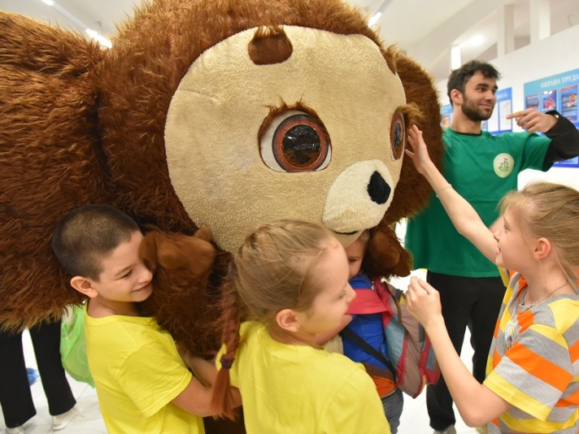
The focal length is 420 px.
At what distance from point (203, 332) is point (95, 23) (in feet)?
20.7

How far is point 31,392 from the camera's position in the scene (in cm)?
215

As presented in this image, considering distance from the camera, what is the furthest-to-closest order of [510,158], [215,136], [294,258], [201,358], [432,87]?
[510,158] → [432,87] → [201,358] → [215,136] → [294,258]

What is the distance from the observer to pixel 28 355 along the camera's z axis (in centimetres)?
282

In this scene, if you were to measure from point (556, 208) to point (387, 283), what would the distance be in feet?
1.38

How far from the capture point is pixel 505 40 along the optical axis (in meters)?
4.49

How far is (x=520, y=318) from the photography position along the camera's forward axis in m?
0.91

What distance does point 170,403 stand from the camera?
983 millimetres

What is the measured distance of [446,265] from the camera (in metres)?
1.69

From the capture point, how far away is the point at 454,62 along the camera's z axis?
6.32 meters

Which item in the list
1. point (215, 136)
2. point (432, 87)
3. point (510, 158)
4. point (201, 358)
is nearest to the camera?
point (215, 136)

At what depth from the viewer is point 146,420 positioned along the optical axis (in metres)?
0.96

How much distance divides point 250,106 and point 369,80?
29cm

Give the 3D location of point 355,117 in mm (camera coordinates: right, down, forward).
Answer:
(146, -219, 918)

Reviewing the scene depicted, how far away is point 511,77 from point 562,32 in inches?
29.8

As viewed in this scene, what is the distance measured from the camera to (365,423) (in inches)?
27.7

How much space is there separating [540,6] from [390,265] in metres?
3.91

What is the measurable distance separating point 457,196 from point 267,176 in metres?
0.74

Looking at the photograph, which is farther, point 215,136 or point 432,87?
point 432,87

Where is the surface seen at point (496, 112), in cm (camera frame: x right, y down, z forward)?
(214, -108, 427)

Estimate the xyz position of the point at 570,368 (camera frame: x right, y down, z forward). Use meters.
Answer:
(0.56, 0.30, 0.82)

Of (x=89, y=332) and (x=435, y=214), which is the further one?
(x=435, y=214)

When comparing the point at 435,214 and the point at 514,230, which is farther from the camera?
the point at 435,214
